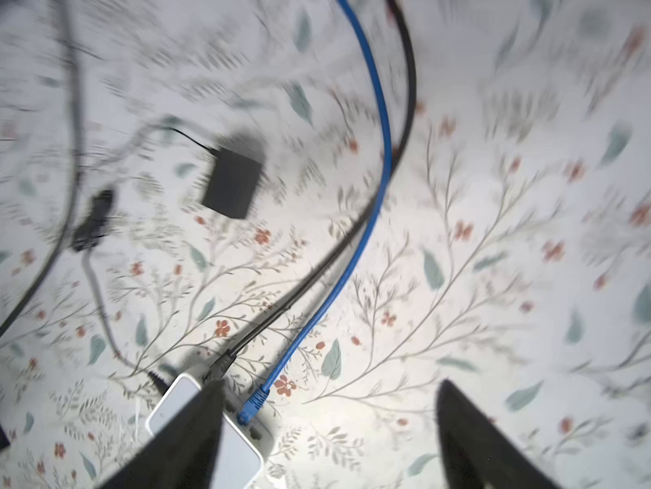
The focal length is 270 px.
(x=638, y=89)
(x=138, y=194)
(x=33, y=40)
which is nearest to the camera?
(x=638, y=89)

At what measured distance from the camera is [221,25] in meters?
0.25

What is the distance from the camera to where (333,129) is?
0.750 feet

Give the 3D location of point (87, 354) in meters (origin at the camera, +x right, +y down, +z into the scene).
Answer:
(-0.251, 0.109, 0.297)

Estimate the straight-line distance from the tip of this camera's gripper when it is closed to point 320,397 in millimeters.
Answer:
165

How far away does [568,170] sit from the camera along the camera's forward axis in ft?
0.63

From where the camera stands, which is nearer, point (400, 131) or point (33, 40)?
point (400, 131)

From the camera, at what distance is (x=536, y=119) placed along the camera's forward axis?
0.20 m

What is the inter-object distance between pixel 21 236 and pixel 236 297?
26.7 cm

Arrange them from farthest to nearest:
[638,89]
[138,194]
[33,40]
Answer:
[33,40], [138,194], [638,89]

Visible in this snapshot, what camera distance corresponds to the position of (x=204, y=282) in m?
0.26

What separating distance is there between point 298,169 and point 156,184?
144mm

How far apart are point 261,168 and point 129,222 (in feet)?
0.50

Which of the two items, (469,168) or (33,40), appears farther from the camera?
(33,40)

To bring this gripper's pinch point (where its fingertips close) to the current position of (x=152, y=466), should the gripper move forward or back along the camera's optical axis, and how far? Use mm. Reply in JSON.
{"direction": "back", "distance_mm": 36}

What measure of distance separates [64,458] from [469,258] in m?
0.46

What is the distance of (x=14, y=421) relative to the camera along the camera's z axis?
325mm

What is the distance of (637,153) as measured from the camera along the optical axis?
18.2 centimetres

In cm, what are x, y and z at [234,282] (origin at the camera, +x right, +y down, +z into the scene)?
(-8.3, 3.2, 25.6)

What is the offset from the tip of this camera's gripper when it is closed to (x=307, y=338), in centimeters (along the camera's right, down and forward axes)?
(-1.7, 2.8, 14.7)

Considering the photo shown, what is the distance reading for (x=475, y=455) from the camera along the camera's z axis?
73 millimetres

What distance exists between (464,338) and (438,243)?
0.235ft

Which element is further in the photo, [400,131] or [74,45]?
[74,45]

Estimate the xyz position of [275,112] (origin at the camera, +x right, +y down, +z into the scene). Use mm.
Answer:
(-44, -109, 239)

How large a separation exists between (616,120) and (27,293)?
1.851 feet

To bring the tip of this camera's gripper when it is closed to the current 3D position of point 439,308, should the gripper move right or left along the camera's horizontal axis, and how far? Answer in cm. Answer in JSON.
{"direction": "right", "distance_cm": 8.9}

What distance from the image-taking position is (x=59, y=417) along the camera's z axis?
0.31 metres
